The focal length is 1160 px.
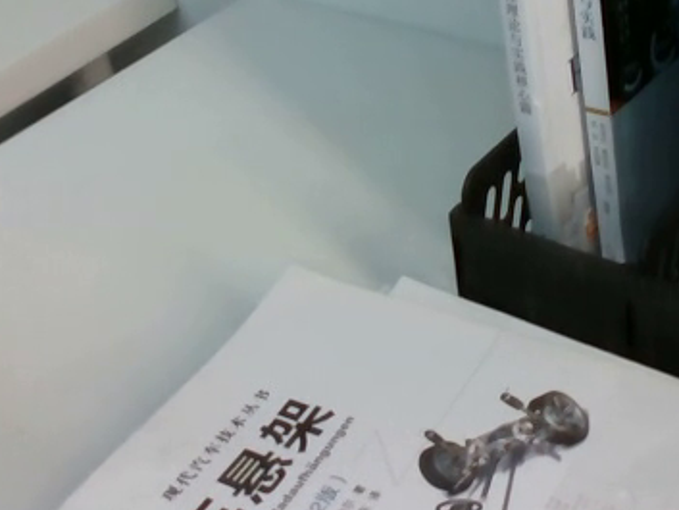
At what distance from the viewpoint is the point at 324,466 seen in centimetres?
42.0

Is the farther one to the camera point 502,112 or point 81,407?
point 502,112

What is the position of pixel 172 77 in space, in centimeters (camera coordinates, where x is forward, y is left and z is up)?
(79.0, 11.3, 12.0)

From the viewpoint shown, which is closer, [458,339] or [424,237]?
[458,339]

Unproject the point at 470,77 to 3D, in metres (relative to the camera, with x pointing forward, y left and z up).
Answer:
(0.736, -0.083, 0.113)

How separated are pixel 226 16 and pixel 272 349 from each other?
43.7 cm

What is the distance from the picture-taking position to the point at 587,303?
0.46 m

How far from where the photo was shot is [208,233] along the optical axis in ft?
2.12

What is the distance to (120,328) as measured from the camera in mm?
593

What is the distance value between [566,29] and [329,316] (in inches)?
5.95

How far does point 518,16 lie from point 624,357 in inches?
5.52

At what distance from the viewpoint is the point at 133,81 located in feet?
2.60

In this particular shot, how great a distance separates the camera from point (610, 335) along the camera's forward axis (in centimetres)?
45.7

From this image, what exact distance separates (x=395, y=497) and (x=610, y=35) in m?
0.20

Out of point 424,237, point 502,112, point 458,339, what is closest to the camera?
point 458,339

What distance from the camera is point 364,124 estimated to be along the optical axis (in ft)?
2.33

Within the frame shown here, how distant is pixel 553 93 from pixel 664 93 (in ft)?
0.22

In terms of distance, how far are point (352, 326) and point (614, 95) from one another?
14.5 centimetres

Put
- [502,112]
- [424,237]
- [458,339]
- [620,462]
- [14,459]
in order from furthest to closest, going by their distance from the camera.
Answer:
[502,112] > [424,237] > [14,459] > [458,339] > [620,462]

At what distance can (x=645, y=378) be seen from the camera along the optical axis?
43.0 centimetres

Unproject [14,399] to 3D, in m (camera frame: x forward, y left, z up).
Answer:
(0.562, 0.152, -0.067)

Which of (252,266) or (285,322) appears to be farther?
(252,266)

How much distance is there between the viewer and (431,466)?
41.2cm
